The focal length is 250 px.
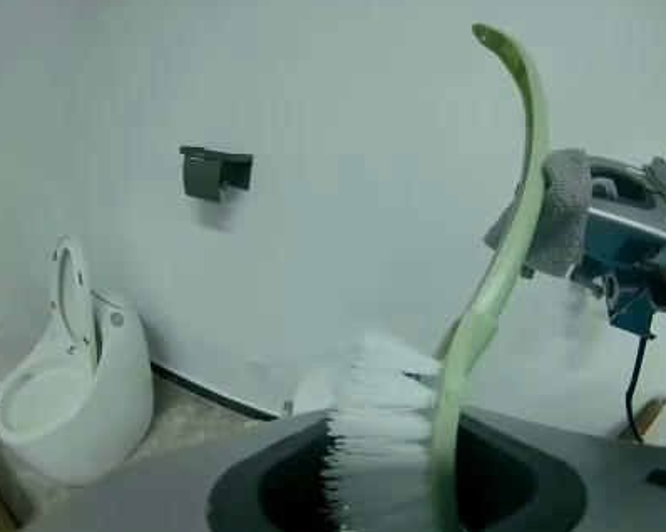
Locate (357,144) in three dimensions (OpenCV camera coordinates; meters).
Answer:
(0.052, -0.302, 0.600)

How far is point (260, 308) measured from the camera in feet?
2.801

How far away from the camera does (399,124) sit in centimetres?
55.6

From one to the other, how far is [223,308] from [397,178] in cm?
73.3

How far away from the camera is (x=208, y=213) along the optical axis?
2.580ft

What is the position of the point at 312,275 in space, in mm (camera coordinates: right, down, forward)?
(-62, 27, 754)

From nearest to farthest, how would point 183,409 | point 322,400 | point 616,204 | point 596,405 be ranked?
point 616,204 → point 322,400 → point 596,405 → point 183,409

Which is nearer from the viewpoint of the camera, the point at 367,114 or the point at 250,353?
the point at 367,114

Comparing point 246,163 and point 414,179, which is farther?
point 246,163

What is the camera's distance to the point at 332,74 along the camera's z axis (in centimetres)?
55.9

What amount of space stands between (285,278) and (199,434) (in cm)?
86.1

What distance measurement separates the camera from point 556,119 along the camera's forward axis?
0.427 metres

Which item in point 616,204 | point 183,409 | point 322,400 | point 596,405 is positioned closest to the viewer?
point 616,204

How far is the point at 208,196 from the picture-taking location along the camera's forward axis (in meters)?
0.658

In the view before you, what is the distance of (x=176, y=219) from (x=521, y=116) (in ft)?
3.483

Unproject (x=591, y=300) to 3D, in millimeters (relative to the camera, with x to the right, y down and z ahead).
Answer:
(788, 93, 521)

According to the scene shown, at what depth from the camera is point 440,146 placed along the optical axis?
0.543 m

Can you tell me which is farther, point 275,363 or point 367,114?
point 275,363

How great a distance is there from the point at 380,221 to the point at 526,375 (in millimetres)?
748

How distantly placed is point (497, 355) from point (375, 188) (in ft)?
2.153

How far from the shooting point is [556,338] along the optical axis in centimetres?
59.9

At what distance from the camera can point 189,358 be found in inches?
42.58

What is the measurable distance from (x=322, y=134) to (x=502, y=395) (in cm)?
105.5
